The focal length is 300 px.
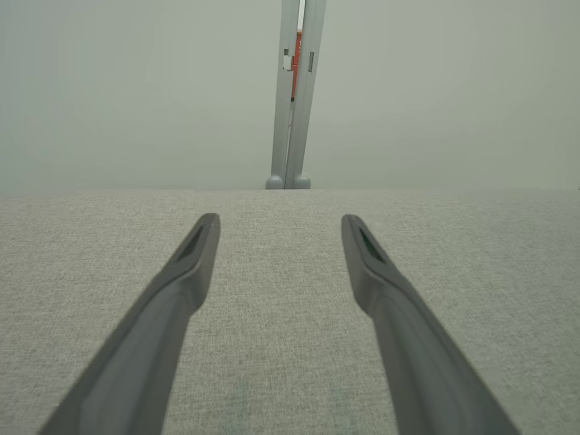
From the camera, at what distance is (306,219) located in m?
0.294

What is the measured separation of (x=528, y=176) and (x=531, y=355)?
87.2 cm

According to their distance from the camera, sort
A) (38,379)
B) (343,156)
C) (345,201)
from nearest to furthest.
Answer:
(38,379)
(345,201)
(343,156)

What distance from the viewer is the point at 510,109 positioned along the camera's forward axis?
2.364ft

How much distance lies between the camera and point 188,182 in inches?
25.48

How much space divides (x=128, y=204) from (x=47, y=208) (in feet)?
0.265

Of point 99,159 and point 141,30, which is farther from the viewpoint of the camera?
point 99,159

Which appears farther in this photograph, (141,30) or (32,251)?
(141,30)

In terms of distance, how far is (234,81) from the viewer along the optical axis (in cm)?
55.7

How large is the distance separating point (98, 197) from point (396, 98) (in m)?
0.605

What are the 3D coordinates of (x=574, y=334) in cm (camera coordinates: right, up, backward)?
(19.2, -7.9, -20.2)

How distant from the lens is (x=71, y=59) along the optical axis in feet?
1.568

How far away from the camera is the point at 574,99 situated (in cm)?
74.8

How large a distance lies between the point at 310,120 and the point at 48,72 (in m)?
0.504

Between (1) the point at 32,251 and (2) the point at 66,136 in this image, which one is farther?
(2) the point at 66,136

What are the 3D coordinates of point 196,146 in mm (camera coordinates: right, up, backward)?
(-195, 152, -608)

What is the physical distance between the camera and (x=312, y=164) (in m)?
0.689

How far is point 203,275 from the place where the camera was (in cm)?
8.3

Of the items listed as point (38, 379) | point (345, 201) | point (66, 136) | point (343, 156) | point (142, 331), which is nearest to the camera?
point (142, 331)

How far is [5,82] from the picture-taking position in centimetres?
47.1

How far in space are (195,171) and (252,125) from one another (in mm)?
161

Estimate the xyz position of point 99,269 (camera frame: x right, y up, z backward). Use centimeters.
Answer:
(-14.2, -3.9, -21.2)

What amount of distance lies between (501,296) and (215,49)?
0.556m
